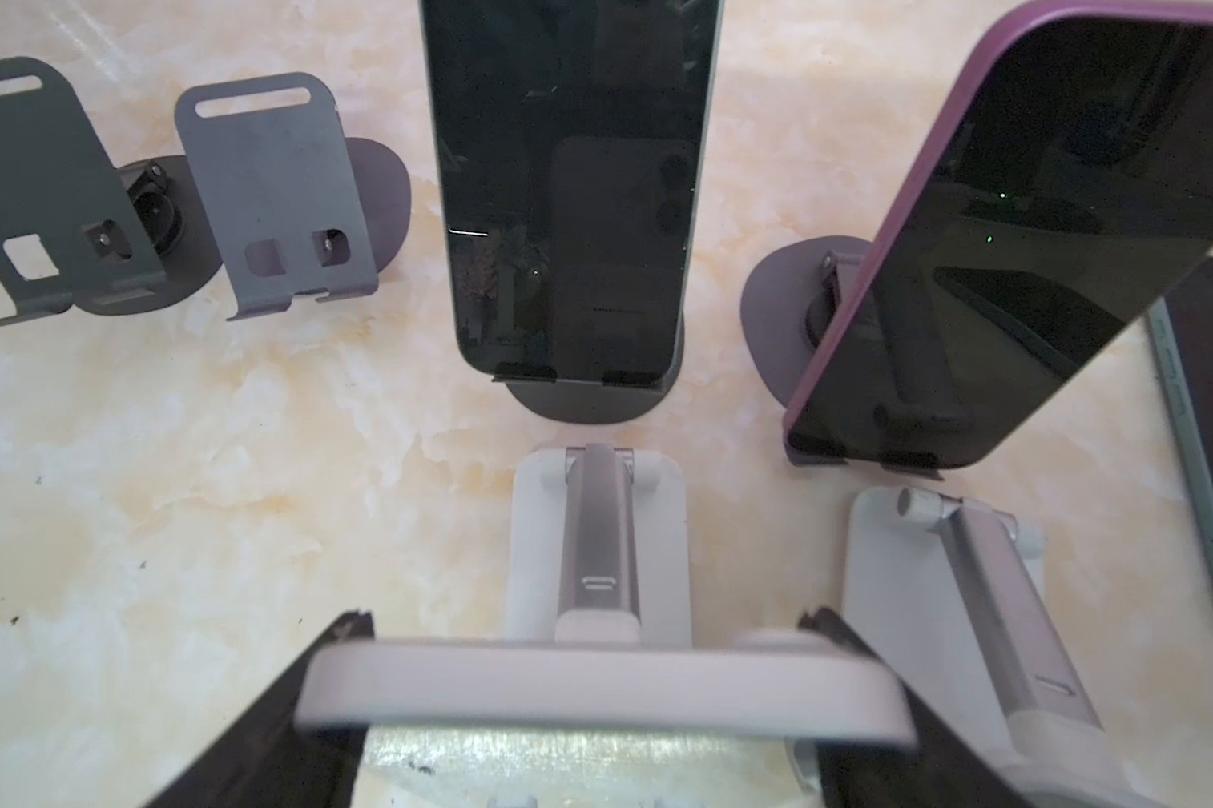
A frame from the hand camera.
<question>With sorted(objs, key=lambda o: o.x), would the purple-cased phone at 1064,227 appear after or before a detection at the image's centre column?</question>
<answer>after</answer>
<question>Suppose you tipped the photo onto its side so its top edge faced right. Which of the purple-cased phone at 1064,227 or the black phone at 570,102 would sit nearer the right edge?</question>
<answer>the black phone</answer>
